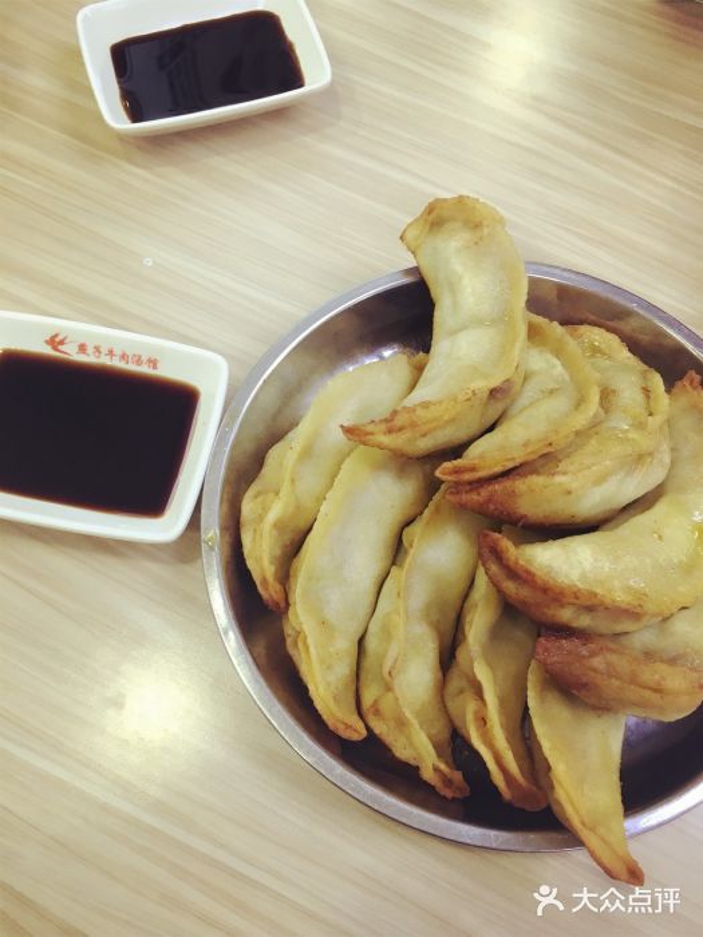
1. Of the spot at pixel (547, 726) and the spot at pixel (66, 56), which lies nearer to the camera?
The spot at pixel (547, 726).
2. Find the distance between the dipping sauce located at (205, 66) and the camera.
Around 45.9 cm.
3. What's the depth of the spot at pixel (111, 608) in this frame?
Around 37.5 cm.
4. Tell me if the spot at pixel (121, 396) is nearer to the camera than 90 cm. Write 1 for yes and 0 for no.
1
5. Measure how far the spot at pixel (547, 726) and the spot at pixel (111, 608) are from each other.
Around 14.2 cm.
6. Can you estimate how far the spot at pixel (66, 56) is from the dipping sauce located at (205, 66)?
Around 5.9 cm.
